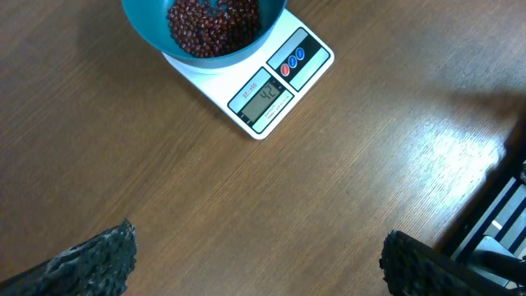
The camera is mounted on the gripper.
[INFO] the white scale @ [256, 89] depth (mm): 333
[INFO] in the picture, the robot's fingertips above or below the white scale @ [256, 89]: below
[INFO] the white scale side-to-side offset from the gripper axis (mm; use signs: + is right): -8
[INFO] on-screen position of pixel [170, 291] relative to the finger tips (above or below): below
